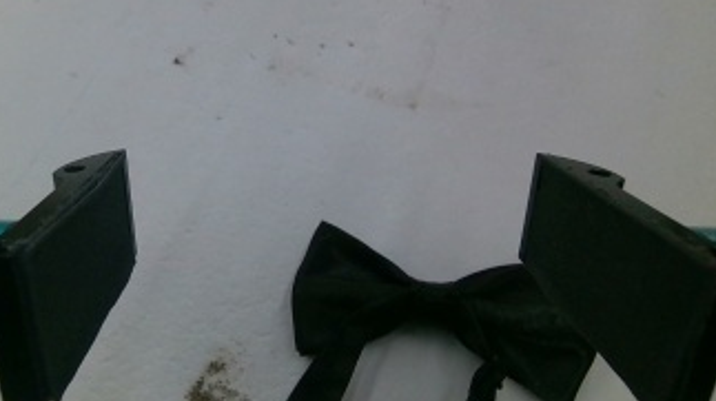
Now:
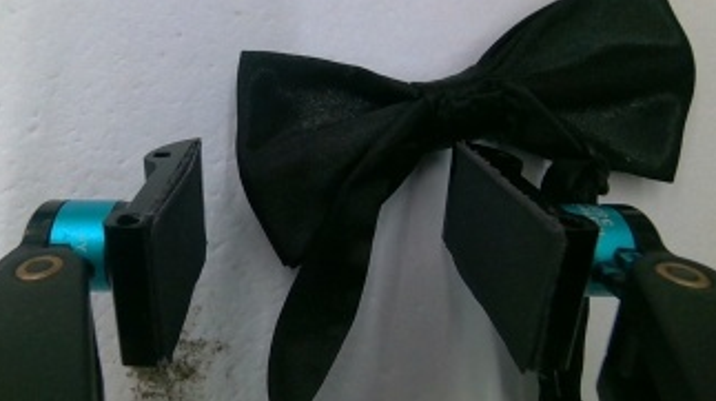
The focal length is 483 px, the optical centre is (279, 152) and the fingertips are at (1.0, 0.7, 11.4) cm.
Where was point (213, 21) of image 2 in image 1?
[307, 204]
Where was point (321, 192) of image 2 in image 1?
[333, 317]
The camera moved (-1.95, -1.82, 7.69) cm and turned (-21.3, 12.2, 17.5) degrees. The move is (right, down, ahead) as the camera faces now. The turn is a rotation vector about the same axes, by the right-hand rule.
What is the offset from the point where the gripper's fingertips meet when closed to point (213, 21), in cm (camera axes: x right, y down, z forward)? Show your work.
In image 1: (307, 204)
Lens distortion: small
Without the rotation = (307, 204) rotated by (21.3, -12.2, -17.5) degrees = (190, 28)
Shift in x = 190 - 213 = -23 px
Pixels from centre = 190 - 279 = -89 px
Depth = (focal length * move right - pixels from centre * move ahead) / shift = (483 * (-1.95) - (-89) * 7.69) / (-23) = (-941.85 - (-684.41)) / (-23) = -257.44 / (-23) = 11.2 cm
Right of the camera = (x - centre x) * depth / focal length = (213 - 279) * 11.2 / 483 = -1.5 cm
Down from the camera = (y - centre y) * depth / focal length = (21 - 152) * 11.2 / 483 = -3.0 cm
Offset = (right, down, depth) - fingertips = (-1.5, -3.0, 11.2) - (1.0, 0.7, 11.4) = (-2.5, -3.7, -0.2) cm
Between the fingers? no
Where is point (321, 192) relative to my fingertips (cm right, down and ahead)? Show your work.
In image 1: (333, 317)
Lens distortion: small
Without the rotation = (333, 317) rotated by (21.3, -12.2, -17.5) degrees = (248, 126)
Shift in x = 248 - 321 = -73 px
Pixels from centre = 248 - 279 = -31 px
Depth = (focal length * move right - pixels from centre * move ahead) / shift = (483 * (-1.95) - (-31) * 7.69) / (-73) = (-941.85 - (-238.39)) / (-73) = -703.46 / (-73) = 9.6 cm
Right of the camera = (x - centre x) * depth / focal length = (321 - 279) * 9.6 / 483 = 0.8 cm
Down from the camera = (y - centre y) * depth / focal length = (192 - 152) * 9.6 / 483 = 0.8 cm
Offset = (right, down, depth) - fingertips = (0.8, 0.8, 9.6) - (1.0, 0.7, 11.4) = (-0.2, 0.1, -1.8) cm
Between the fingers? yes
